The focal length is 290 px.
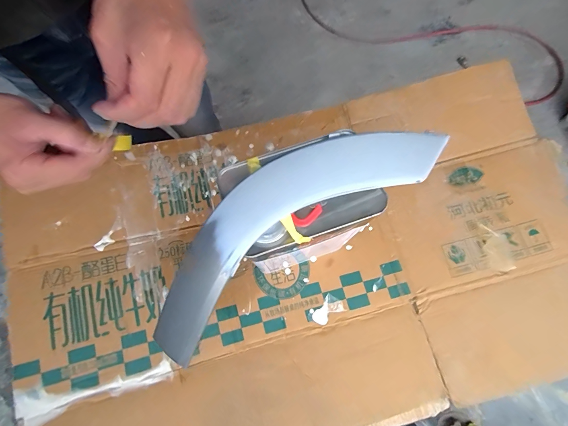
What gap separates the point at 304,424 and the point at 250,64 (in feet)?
4.450

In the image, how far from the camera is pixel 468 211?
562mm

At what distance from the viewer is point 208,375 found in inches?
19.34

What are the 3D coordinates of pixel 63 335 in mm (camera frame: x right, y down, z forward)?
(-356, 198, 468)

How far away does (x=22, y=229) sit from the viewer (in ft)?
1.637

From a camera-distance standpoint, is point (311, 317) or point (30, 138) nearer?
point (30, 138)

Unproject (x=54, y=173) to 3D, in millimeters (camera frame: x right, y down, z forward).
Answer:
(-200, -35, 255)

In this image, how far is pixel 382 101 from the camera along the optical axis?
23.48 inches

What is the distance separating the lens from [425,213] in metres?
0.561

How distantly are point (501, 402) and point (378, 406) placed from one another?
87.9cm

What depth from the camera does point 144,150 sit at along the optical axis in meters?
0.561

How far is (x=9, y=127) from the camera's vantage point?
23.8 centimetres

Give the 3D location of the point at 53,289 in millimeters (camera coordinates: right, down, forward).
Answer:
(-382, 127, 481)

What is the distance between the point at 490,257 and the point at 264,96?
1073 mm

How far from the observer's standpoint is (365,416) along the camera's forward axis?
47.8 cm

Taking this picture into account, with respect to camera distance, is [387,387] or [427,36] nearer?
[387,387]

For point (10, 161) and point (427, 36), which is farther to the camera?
point (427, 36)

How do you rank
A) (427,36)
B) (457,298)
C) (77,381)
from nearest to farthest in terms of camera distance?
(77,381) < (457,298) < (427,36)

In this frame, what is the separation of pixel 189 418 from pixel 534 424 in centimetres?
120.1

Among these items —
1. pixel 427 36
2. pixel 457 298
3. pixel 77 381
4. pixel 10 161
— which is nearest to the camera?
pixel 10 161

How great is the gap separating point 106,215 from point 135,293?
150 millimetres

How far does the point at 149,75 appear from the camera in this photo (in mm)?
203

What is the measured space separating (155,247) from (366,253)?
390mm
